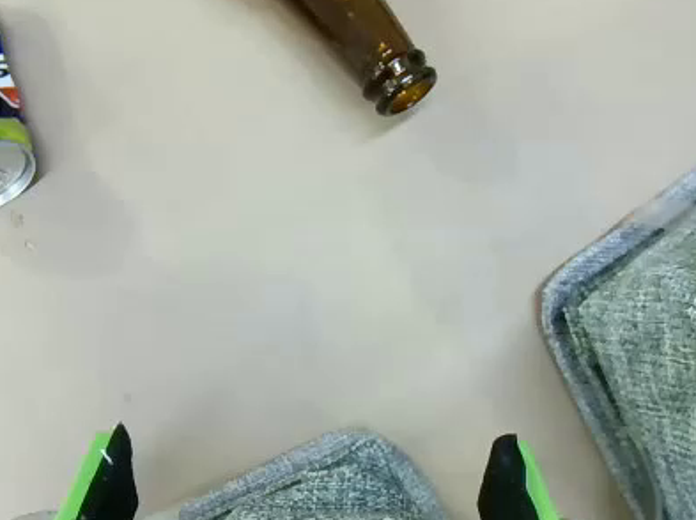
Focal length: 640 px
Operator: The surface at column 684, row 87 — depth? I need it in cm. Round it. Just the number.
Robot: 26
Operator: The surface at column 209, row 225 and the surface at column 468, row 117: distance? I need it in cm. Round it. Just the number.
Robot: 11
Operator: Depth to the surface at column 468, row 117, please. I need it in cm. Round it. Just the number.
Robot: 25
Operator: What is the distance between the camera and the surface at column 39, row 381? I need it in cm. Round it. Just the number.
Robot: 24
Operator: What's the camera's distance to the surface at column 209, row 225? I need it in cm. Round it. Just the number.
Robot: 25
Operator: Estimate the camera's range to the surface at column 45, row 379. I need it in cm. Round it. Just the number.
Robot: 24
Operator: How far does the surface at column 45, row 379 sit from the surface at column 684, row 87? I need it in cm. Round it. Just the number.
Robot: 31
